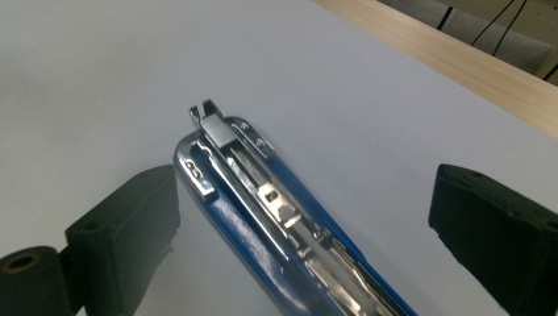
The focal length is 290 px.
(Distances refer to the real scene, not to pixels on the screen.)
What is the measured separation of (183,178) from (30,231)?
3.59 inches

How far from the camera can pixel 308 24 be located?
0.966ft

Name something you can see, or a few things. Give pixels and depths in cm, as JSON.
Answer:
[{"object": "stapler", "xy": [277, 217], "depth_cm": 13.8}]

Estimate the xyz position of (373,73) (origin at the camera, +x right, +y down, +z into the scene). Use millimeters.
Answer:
(83, -74, 249)

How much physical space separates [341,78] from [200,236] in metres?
0.171

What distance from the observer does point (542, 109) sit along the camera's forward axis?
0.255 meters

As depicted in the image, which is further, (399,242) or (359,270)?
(399,242)

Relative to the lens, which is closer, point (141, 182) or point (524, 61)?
point (141, 182)

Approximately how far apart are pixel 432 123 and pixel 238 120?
5.70 inches

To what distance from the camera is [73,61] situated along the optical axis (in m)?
0.258

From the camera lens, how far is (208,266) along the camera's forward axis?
154mm

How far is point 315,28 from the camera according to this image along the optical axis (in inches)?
11.43

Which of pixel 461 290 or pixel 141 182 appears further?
pixel 461 290

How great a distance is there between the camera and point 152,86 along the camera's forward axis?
23.8 cm

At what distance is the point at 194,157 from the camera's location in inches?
6.89

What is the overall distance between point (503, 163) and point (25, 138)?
13.26 inches

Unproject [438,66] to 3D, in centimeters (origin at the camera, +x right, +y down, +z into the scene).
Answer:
(16.5, -9.3, 29.2)

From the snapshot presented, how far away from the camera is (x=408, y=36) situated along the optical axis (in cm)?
32.3
